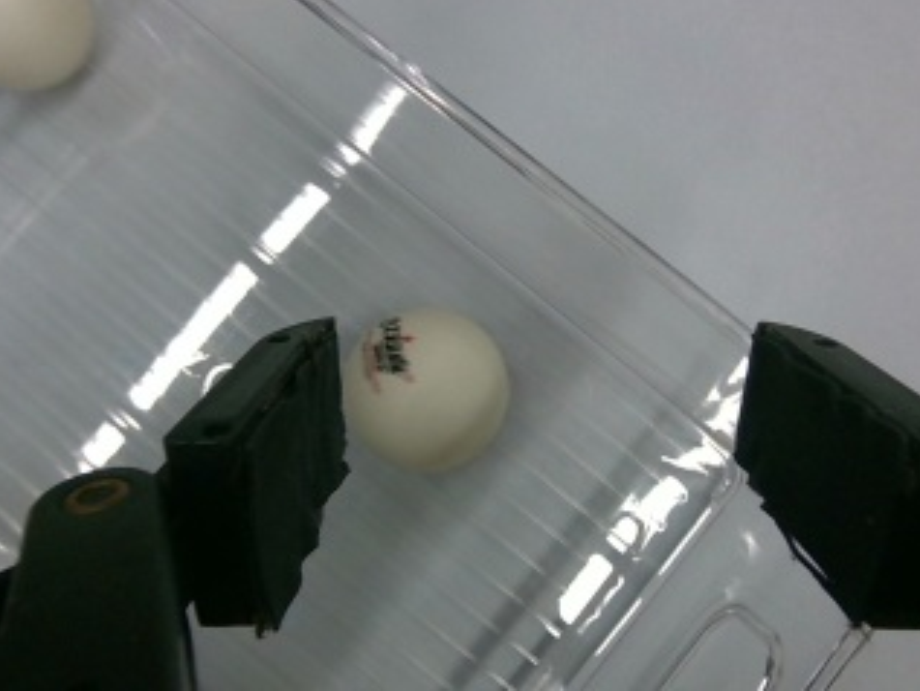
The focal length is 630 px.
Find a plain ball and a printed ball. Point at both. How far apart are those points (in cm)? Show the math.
Plain ball: at (1, 33), depth ≈ 15.4 cm
Printed ball: at (428, 390), depth ≈ 15.0 cm
Gap across the image ≈ 13.7 cm
Depth gap = 15.4 − 15.0 = 0.4 cm
Distance = √(gap across the image² + depth gap²) = √(13.7² + 0.4²) = 13.7 cm
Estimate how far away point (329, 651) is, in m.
0.176
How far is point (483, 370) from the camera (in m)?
0.153
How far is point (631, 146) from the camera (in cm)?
18.4
